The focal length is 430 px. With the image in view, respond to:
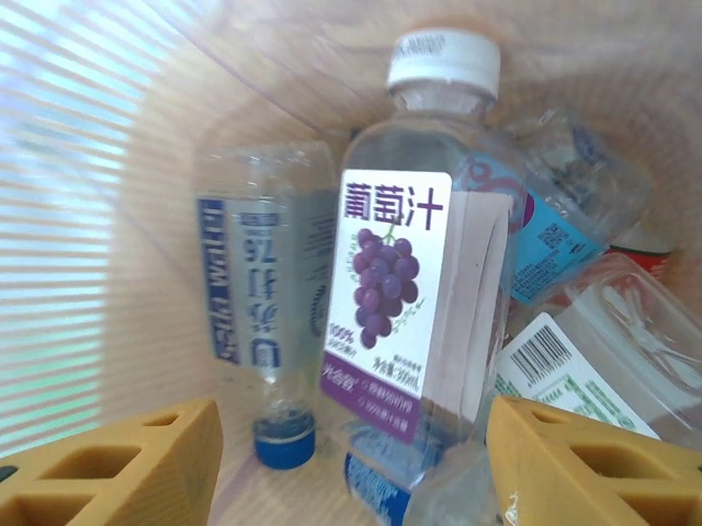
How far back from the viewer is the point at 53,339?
0.151 m

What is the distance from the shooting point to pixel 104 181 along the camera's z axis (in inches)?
6.16

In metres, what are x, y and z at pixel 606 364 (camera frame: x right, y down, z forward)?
(0.089, 0.036, 0.150)

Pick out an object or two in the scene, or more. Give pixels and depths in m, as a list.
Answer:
- grape-label bottle (407, 285): 0.144 m

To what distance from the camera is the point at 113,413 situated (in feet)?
0.562

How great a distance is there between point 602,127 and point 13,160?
0.720ft

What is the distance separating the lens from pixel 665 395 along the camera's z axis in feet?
0.467

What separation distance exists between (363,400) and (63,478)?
10.8 cm

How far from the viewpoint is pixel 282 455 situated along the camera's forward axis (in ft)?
0.679

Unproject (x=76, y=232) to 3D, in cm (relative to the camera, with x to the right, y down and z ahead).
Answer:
(-9.8, -1.0, 15.2)

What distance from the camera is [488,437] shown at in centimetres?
9.5

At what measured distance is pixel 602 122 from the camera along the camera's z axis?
182 millimetres

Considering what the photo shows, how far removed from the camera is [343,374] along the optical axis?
16.6 cm

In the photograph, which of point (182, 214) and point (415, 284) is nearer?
point (415, 284)

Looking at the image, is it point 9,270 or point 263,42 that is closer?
point 9,270

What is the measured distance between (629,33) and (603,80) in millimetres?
22

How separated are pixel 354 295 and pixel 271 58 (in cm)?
11.2

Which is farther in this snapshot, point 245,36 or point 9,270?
point 245,36
